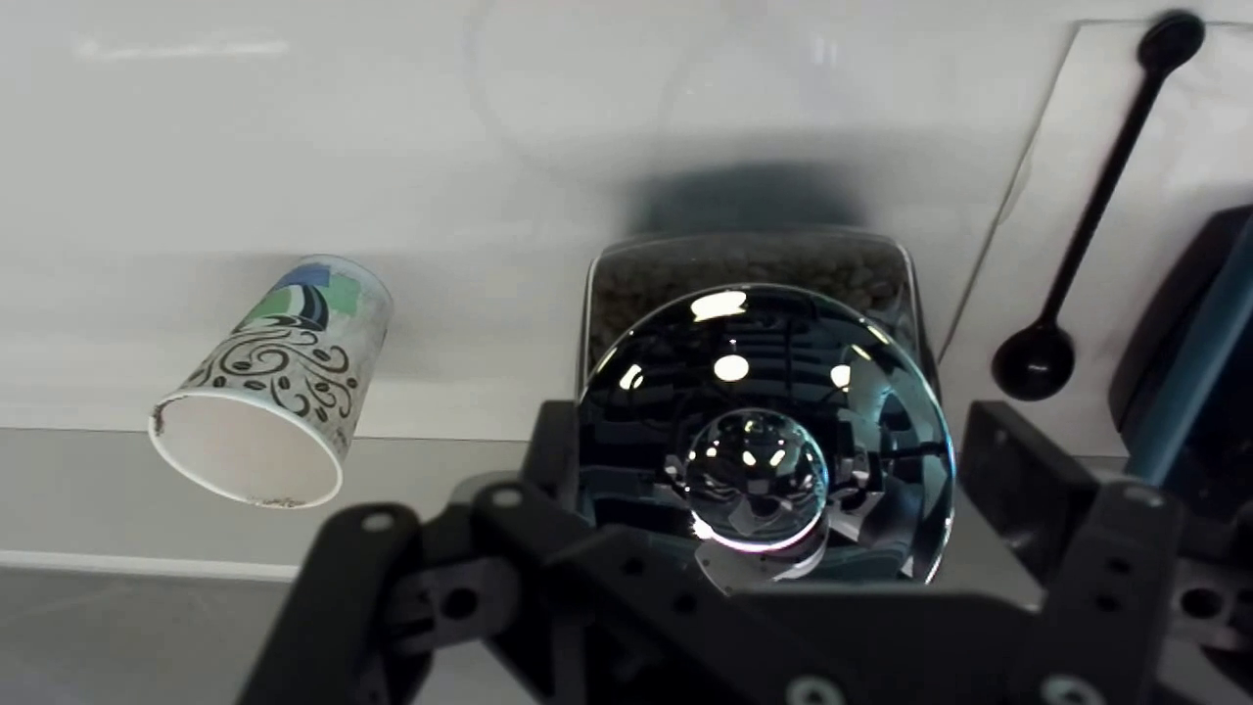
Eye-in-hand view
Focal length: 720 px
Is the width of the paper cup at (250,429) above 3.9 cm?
yes
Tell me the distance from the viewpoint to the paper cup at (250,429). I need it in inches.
14.1
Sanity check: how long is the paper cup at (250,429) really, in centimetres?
13.1
